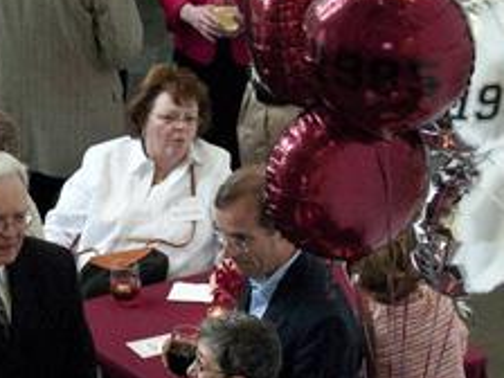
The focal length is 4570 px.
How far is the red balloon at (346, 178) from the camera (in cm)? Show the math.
Endpoints: (265, 187), (427, 187)
Physical size: about 25.8 cm
Apparent size = 427 - 265 = 162 px
Distance from the camera = focal length * physical size / apparent size = 4570 * 25.8 / 162 = 727.8 cm
